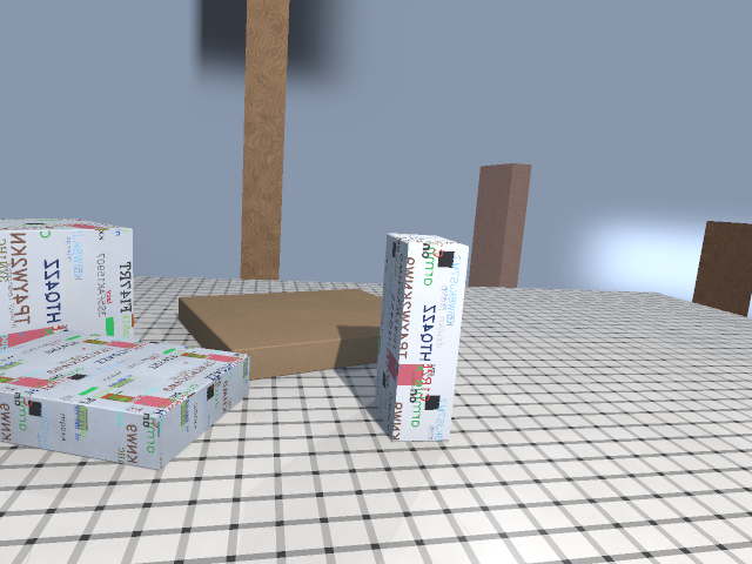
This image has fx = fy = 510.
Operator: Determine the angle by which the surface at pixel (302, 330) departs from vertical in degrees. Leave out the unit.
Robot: 90
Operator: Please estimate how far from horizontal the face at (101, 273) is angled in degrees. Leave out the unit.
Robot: 90
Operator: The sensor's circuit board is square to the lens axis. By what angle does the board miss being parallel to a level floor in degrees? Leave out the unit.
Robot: 80
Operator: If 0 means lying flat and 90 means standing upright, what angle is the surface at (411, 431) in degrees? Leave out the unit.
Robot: 90
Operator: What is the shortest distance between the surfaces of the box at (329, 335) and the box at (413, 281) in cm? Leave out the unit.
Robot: 6.3
